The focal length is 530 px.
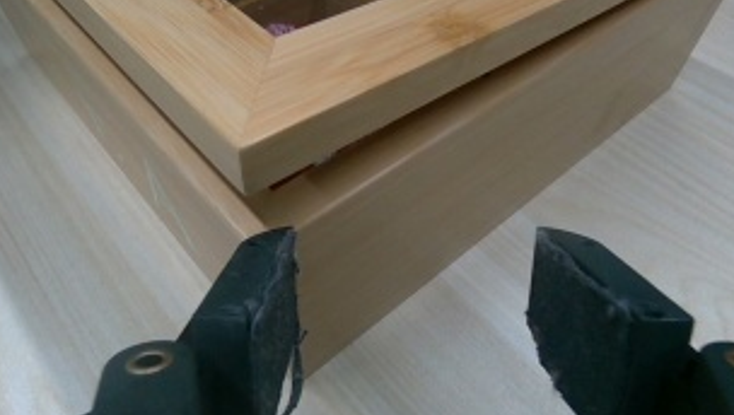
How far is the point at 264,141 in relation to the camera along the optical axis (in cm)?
7.7

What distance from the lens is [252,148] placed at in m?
0.077

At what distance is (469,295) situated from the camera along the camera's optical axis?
184 mm

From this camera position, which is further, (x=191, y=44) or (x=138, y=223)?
(x=138, y=223)

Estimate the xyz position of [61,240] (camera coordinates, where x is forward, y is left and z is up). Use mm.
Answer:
(197, 115, -12)

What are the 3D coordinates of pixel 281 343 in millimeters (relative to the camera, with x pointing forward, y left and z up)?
(79, 13, -21)

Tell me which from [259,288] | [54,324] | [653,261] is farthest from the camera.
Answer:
[653,261]

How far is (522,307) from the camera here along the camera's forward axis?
0.597 feet

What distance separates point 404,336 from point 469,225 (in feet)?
0.144

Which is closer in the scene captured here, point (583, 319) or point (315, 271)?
point (583, 319)

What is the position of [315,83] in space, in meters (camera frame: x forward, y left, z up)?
(0.085, 0.008, 0.020)

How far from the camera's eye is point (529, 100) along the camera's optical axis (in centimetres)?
14.2

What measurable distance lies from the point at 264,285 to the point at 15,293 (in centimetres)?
15.5

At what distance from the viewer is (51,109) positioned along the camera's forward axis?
243mm

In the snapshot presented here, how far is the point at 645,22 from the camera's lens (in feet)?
0.583

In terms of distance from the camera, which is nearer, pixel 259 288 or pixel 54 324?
pixel 259 288

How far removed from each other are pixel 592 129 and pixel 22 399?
0.222 metres

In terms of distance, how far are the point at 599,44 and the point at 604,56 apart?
13 mm

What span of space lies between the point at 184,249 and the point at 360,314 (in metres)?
0.076

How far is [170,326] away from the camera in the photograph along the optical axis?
175 millimetres

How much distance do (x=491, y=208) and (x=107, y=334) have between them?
137mm

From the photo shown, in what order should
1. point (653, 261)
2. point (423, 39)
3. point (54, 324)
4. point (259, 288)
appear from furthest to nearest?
1. point (653, 261)
2. point (54, 324)
3. point (423, 39)
4. point (259, 288)

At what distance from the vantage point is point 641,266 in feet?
0.636
